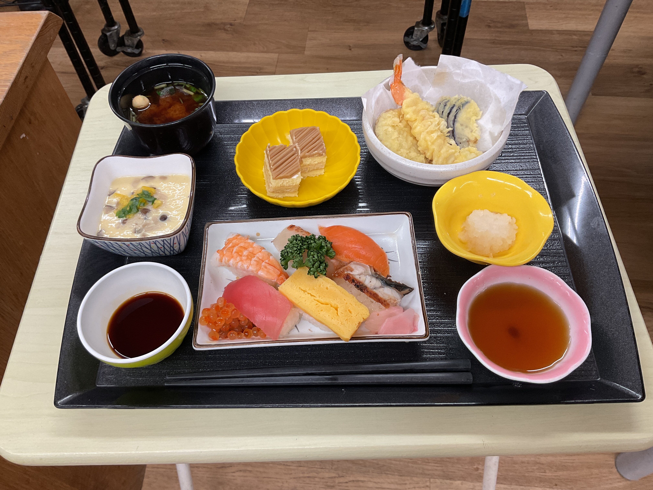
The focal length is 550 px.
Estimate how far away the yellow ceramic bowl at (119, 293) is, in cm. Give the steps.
Opposite edges: (77, 315), (192, 314)
True size ~ 8.8 cm
Size in the image = sqrt((192 - 77)**2 + (315 - 314)**2) = 115 px
Distance = focal length * true size / size in the image = 550 * 8.8 / 115 = 42.1 cm
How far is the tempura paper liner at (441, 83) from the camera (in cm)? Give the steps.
Opposite edges: (361, 96), (504, 128)
True size ~ 13.2 cm
Size in the image = sqrt((504 - 361)**2 + (128 - 96)**2) = 147 px
Distance = focal length * true size / size in the image = 550 * 13.2 / 147 = 49.4 cm
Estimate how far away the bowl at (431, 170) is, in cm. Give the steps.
Opposite edges: (362, 97), (502, 148)
True size ~ 13.8 cm
Size in the image = sqrt((502 - 362)**2 + (148 - 97)**2) = 149 px
Distance = focal length * true size / size in the image = 550 * 13.8 / 149 = 50.9 cm
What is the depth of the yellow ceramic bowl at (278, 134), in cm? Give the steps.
Opposite edges: (234, 157), (360, 157)
True size ~ 11.5 cm
Size in the image = 360 - 234 = 126 px
Distance = focal length * true size / size in the image = 550 * 11.5 / 126 = 50.2 cm
